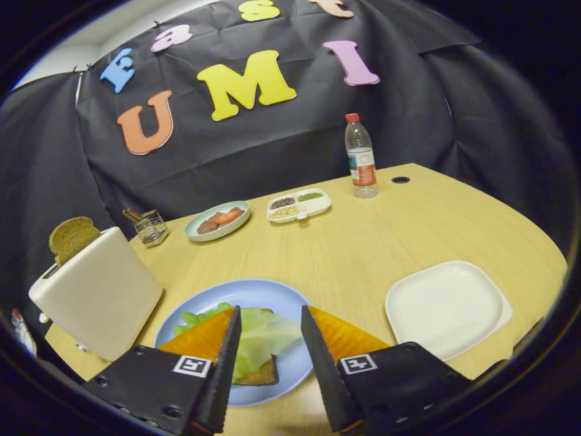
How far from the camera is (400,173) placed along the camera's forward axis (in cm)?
63.9

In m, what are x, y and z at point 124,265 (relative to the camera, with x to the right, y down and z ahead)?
(-0.250, 0.085, 0.227)

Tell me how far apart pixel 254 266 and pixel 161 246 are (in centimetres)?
37.8

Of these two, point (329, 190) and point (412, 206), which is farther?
point (329, 190)

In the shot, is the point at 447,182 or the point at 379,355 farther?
the point at 447,182

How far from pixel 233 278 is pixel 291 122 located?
703mm

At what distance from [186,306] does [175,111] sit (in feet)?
2.904

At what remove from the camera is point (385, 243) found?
0.303 metres

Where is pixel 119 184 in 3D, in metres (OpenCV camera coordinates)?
(-0.842, -0.190, 0.736)

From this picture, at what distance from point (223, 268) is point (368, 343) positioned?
0.315 m

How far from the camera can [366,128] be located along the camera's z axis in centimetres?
75.1

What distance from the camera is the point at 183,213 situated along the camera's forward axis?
2.768 ft

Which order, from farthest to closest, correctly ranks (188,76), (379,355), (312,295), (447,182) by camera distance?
(188,76) > (447,182) > (312,295) > (379,355)

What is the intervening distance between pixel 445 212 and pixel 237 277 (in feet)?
1.390

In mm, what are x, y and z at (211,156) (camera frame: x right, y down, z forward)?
(-323, -294, 769)

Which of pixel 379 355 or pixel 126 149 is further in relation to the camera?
pixel 126 149

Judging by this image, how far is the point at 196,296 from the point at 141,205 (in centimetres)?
83.6

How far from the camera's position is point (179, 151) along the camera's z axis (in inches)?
29.34

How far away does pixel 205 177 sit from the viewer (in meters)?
0.800

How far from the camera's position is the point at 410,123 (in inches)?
28.04

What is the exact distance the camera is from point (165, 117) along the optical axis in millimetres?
677

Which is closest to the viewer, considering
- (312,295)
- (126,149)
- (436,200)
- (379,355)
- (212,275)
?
(379,355)

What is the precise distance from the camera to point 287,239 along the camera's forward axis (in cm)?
40.2
